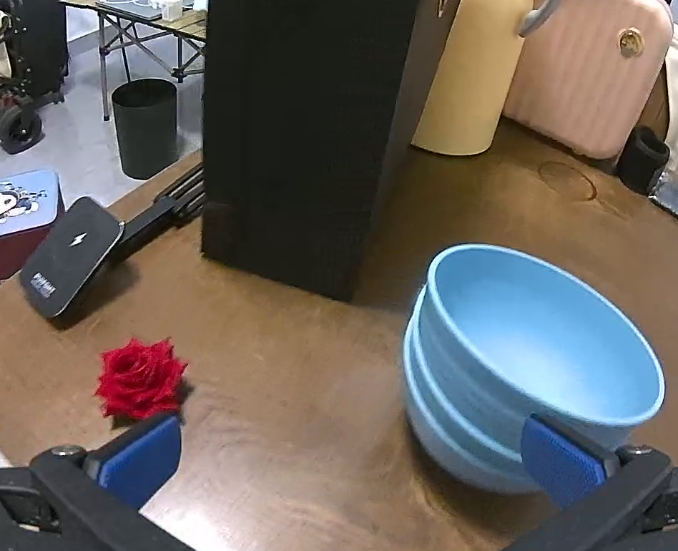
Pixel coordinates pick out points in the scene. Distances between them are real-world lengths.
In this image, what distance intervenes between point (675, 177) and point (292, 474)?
705mm

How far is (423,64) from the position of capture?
0.355m

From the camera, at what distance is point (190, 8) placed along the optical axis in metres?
1.636

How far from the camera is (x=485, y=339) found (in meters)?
0.352

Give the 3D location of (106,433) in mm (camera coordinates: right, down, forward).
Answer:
(-153, 102, 317)

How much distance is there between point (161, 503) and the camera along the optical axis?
292mm

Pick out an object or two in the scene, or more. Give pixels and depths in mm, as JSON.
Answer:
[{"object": "red rose", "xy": [141, 378], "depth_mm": 310}, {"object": "brown counter", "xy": [284, 323], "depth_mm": 405}]

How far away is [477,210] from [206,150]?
0.304 metres

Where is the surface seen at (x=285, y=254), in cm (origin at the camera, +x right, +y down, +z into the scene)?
(-4.1, -1.6, 40.8)

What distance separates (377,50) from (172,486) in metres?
0.284

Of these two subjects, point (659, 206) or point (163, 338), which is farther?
point (659, 206)

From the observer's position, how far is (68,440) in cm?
30.7

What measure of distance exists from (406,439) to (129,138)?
1.642 meters

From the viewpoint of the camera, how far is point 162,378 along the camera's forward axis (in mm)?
325

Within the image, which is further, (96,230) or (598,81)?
(598,81)

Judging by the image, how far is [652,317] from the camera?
47.1 centimetres

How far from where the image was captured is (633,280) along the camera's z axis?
0.505 meters

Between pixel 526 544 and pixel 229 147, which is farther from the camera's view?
pixel 229 147
